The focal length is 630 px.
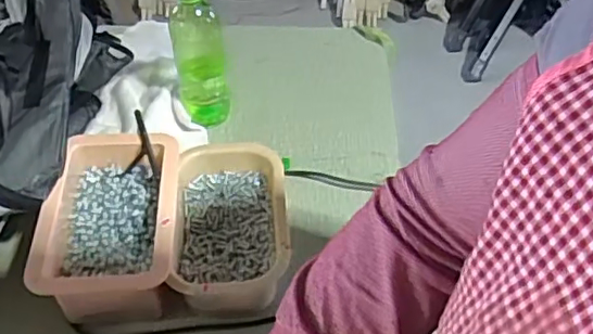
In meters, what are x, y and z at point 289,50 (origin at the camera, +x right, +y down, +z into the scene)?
(-0.011, -0.184, 0.998)

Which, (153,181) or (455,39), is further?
(455,39)

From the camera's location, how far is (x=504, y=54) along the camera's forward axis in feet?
7.713

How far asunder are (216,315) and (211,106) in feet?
1.075

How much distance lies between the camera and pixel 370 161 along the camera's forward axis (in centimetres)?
85.3

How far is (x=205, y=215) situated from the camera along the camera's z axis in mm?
737

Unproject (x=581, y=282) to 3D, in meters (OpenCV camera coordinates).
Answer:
(0.104, 0.042, 0.232)

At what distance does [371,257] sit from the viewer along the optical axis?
15.52 inches

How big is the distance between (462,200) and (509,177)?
9.0 centimetres

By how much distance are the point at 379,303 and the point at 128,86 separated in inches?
25.11

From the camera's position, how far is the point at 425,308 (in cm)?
39.1

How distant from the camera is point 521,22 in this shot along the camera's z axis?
2.400 metres

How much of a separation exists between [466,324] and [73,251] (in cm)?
50.8

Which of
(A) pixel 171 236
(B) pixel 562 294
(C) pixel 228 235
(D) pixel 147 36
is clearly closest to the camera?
(B) pixel 562 294

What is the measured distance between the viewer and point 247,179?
0.758 m

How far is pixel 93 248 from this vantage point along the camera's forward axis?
690 mm

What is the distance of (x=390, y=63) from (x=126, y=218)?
0.525 m

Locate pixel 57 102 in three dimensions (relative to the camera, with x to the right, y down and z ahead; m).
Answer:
(-0.258, -0.070, 0.681)

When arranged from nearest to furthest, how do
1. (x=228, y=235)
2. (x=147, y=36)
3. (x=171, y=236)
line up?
(x=171, y=236), (x=228, y=235), (x=147, y=36)

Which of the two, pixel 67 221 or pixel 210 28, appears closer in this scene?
pixel 67 221

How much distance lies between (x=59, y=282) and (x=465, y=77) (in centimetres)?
190.8

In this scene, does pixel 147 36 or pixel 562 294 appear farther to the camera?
pixel 147 36

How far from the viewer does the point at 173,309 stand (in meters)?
0.669
